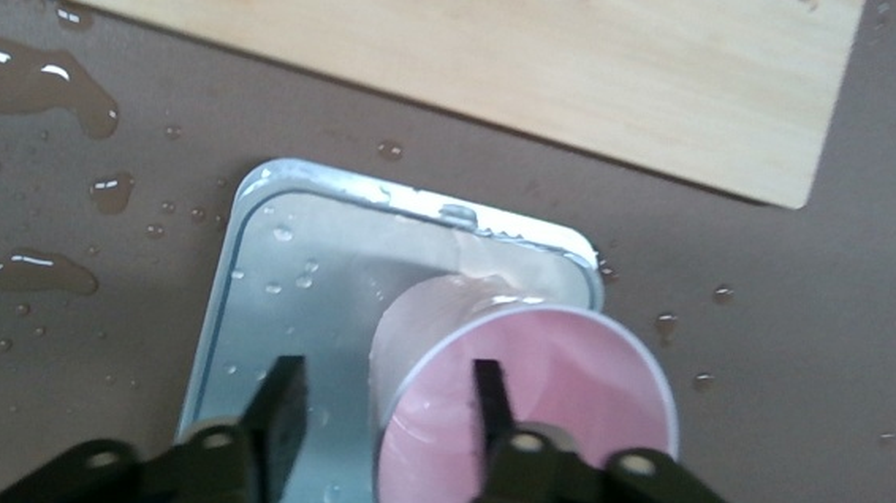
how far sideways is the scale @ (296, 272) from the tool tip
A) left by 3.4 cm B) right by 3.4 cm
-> A) left by 3.4 cm
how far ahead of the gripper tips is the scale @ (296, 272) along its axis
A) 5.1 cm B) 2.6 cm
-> A) 5.1 cm
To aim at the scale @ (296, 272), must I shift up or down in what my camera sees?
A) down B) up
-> B) up
